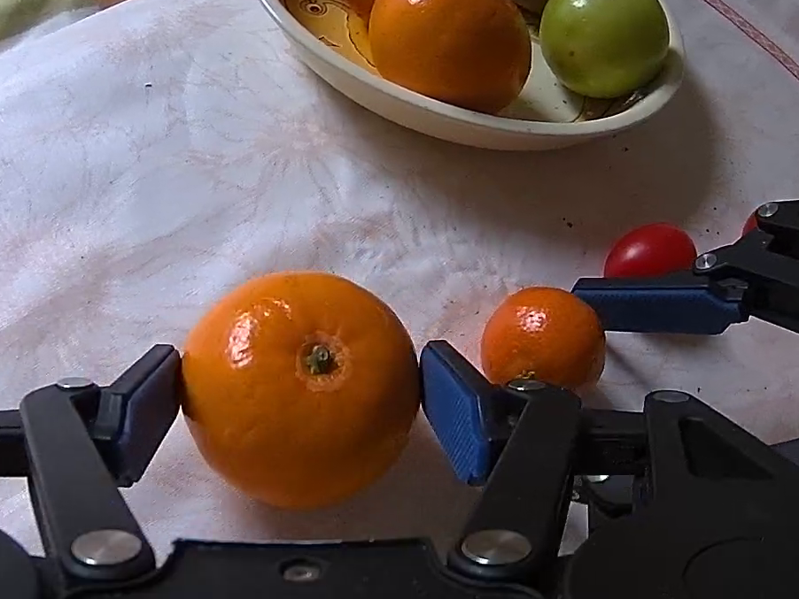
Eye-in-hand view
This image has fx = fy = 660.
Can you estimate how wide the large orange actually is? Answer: 5.2 centimetres
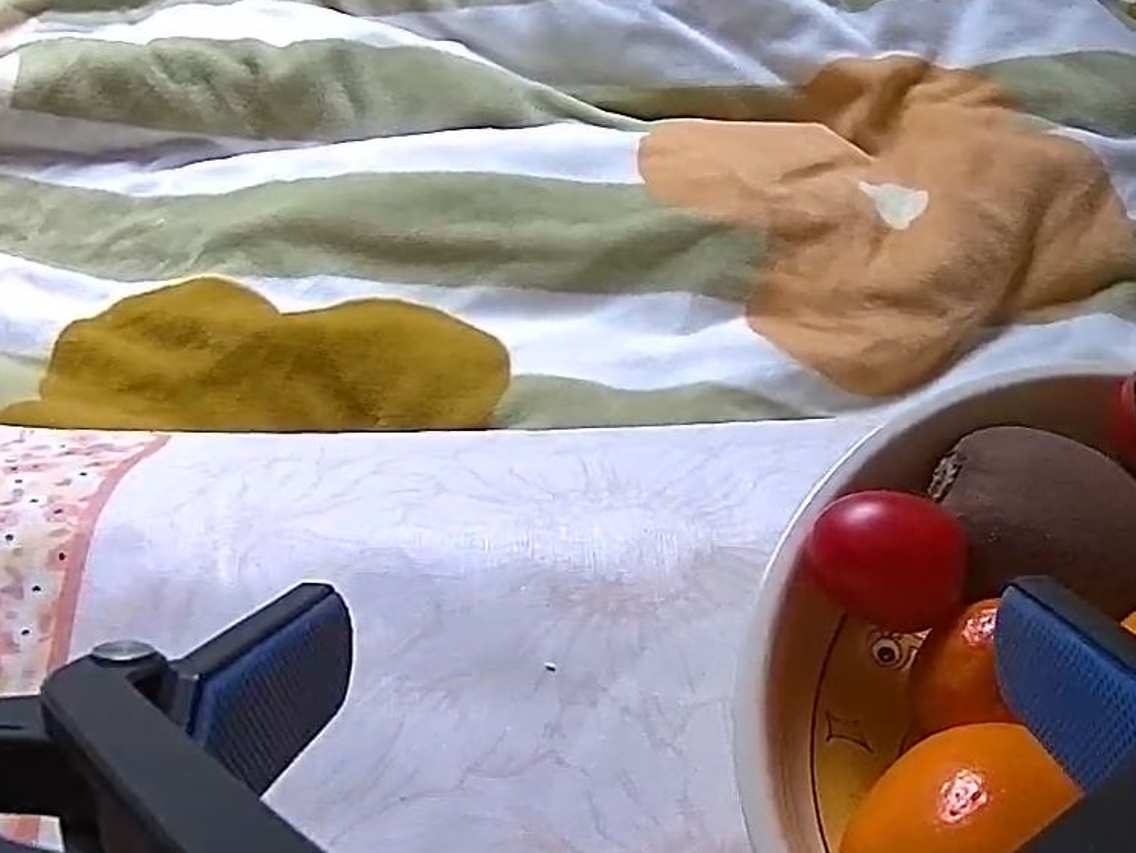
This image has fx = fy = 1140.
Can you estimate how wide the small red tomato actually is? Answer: 3.7 centimetres
